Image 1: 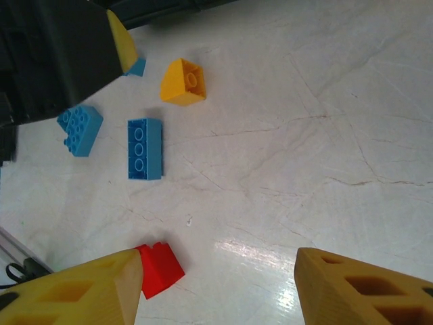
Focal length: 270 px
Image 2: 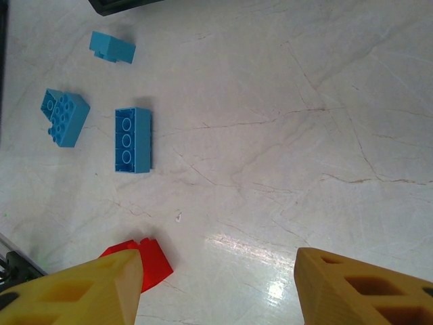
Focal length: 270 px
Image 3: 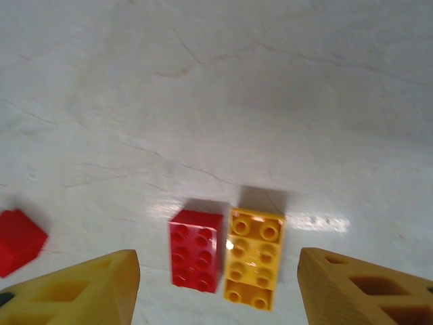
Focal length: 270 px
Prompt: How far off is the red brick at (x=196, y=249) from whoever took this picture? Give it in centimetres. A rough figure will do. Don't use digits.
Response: Seventeen centimetres

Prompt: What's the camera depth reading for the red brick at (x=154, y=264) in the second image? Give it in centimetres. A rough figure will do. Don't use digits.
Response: Twenty-five centimetres

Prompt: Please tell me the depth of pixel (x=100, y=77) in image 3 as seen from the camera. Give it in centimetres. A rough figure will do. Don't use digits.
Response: Eighteen centimetres

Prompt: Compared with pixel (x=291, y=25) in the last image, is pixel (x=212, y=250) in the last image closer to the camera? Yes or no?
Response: No

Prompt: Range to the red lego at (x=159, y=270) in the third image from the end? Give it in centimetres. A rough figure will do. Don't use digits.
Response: Twenty-six centimetres

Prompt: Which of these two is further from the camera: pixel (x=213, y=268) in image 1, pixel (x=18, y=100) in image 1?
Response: Pixel (x=213, y=268) in image 1

